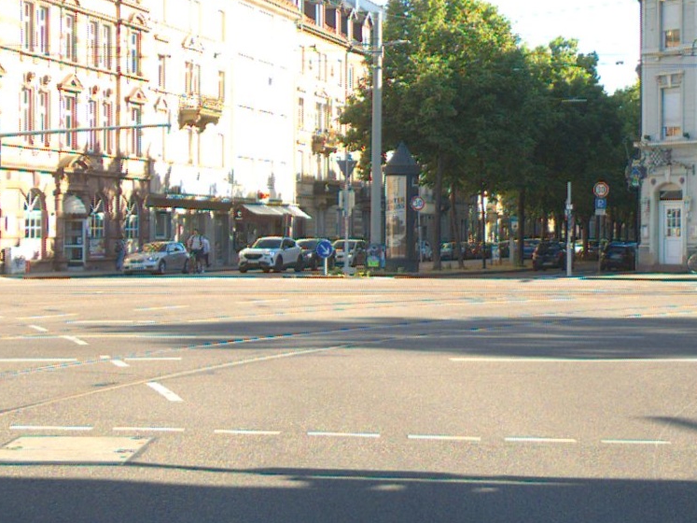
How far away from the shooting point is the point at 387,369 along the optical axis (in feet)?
50.9

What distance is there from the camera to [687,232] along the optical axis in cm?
5786

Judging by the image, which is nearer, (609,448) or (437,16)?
(609,448)

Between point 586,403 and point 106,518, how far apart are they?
19.7 ft

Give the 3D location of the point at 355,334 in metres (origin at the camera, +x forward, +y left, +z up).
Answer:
(19.80, -0.09, -0.92)

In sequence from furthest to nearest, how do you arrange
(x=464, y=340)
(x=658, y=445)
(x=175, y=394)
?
(x=464, y=340) > (x=175, y=394) > (x=658, y=445)

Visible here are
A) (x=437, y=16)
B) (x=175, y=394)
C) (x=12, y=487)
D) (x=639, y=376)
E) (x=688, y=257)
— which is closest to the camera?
(x=12, y=487)

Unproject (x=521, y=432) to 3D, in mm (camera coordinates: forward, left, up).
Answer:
(11026, -1267, -1192)

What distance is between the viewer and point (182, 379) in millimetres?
14177

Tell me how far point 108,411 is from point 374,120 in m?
50.4

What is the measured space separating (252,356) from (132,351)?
4.98 ft

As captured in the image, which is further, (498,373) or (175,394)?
(498,373)

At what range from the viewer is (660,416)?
12.1m

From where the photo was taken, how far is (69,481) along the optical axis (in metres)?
8.67

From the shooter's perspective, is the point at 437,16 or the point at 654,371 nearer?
the point at 654,371

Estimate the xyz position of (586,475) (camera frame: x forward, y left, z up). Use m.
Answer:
(9.26, -1.46, -1.25)

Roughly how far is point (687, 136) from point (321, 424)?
1922 inches

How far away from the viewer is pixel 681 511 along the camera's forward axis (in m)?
8.16

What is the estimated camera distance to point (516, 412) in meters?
12.2

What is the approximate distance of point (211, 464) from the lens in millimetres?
9287

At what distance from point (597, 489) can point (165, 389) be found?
17.9 feet

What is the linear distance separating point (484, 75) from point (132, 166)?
60.8ft

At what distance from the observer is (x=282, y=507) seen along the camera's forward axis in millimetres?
8081
